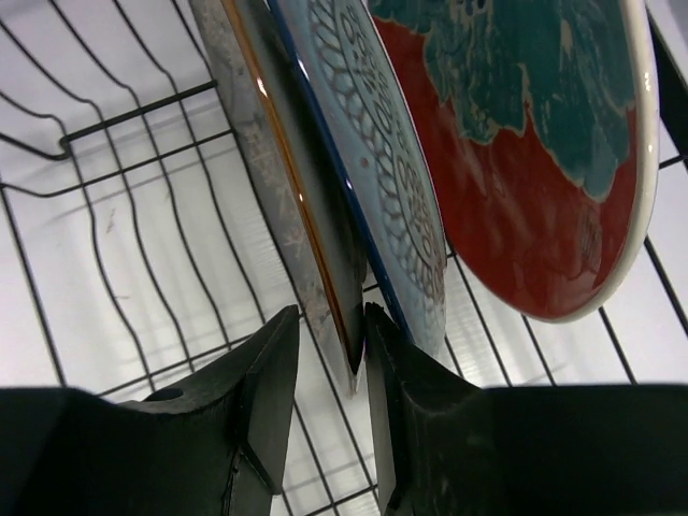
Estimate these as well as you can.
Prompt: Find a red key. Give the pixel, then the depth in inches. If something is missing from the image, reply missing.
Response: missing

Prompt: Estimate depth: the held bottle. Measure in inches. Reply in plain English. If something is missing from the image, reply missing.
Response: missing

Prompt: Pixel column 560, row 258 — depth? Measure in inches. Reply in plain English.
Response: Pixel column 560, row 258 lies at roughly 6.6 inches from the camera.

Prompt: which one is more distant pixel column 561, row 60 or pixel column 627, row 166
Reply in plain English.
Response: Looking at pixel column 561, row 60 and pixel column 627, row 166, the one further back is pixel column 561, row 60.

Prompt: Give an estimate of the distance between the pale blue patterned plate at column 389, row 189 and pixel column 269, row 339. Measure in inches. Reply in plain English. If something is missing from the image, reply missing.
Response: The distance of the pale blue patterned plate at column 389, row 189 from pixel column 269, row 339 is about 2.0 inches.

